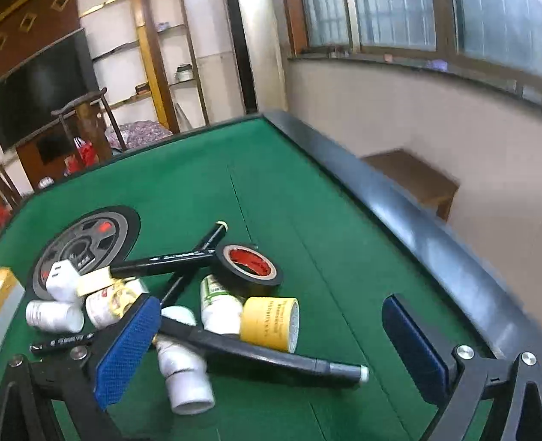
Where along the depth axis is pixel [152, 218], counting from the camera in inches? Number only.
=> 14.1
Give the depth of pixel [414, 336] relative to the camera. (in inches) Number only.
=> 3.1
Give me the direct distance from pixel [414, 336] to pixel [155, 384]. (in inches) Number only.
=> 7.4
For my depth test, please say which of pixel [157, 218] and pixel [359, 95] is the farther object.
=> pixel [359, 95]
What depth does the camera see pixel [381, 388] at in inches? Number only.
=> 5.6
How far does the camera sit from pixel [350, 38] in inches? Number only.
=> 46.1
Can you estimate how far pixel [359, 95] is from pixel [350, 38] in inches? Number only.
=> 14.5
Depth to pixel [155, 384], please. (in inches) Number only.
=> 6.4
